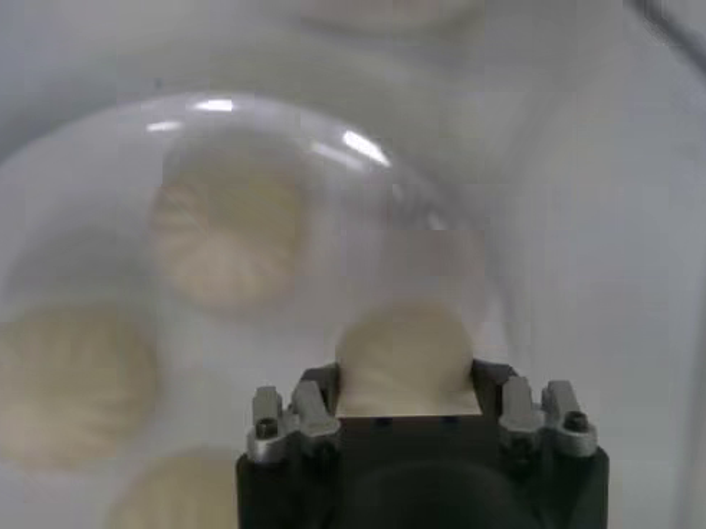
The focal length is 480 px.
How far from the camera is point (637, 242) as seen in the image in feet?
1.048

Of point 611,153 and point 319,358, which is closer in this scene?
point 319,358

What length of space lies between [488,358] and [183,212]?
0.642 ft

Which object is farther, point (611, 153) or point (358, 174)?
point (611, 153)

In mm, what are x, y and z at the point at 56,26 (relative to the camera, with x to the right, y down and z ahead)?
(-162, -131, 276)

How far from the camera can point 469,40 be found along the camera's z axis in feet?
1.014

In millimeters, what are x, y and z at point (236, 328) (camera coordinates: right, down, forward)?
(-66, 37, 278)

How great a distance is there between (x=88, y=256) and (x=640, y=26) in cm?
39.2

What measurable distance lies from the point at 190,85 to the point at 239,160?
0.057 m

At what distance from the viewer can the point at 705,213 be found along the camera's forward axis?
1.072 feet

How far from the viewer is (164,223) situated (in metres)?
0.270

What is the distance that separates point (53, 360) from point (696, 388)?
0.411 meters

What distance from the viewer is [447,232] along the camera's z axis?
28.2cm

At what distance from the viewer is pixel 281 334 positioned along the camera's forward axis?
0.281 metres

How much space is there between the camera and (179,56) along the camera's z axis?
0.284 meters

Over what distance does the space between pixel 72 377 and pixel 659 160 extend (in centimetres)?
39.6

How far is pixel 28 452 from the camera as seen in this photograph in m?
0.247

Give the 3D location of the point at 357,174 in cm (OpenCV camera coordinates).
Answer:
(0.3, -5.2, 27.9)

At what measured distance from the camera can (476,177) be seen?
0.306 metres

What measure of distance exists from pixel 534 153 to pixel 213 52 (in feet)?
0.692
